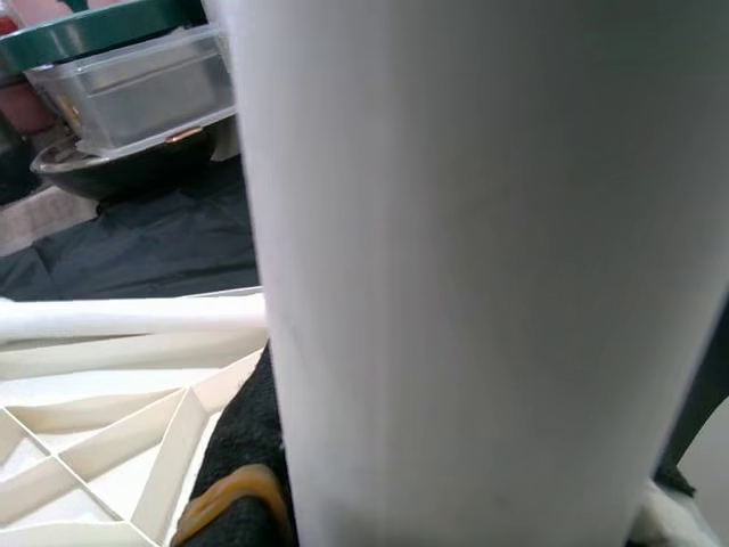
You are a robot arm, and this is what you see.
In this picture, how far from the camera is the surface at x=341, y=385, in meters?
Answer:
0.061 meters
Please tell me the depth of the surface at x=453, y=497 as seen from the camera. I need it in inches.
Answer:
2.4 inches
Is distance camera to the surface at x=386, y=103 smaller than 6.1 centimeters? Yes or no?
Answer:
yes
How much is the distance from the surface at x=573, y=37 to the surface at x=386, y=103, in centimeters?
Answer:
1.8 centimeters
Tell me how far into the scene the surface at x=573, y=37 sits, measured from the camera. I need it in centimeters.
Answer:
4.1 centimeters
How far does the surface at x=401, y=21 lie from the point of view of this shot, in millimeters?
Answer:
43 millimeters
